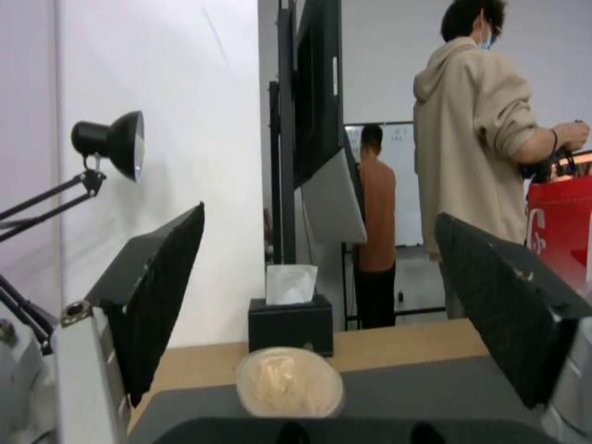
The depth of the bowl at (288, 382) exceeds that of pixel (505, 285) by 42.3 centimetres.
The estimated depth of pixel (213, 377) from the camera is 65.1 centimetres.
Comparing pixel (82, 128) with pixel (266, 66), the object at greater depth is pixel (266, 66).
